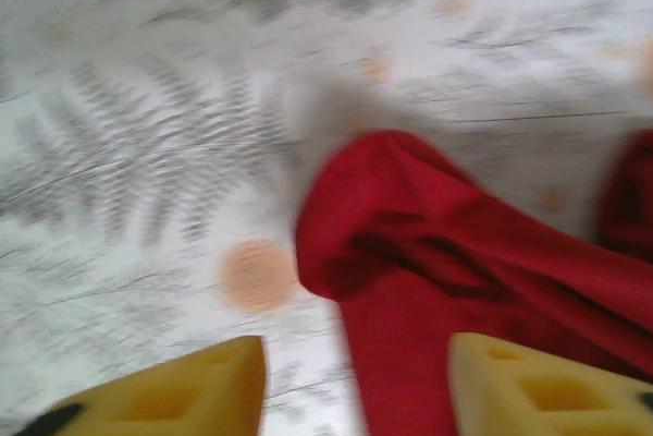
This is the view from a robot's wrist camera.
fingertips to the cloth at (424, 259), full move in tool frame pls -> Right by 37 millimetres; down by 57 millimetres; forward by 120 millimetres.
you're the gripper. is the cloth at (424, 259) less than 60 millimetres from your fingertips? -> No.
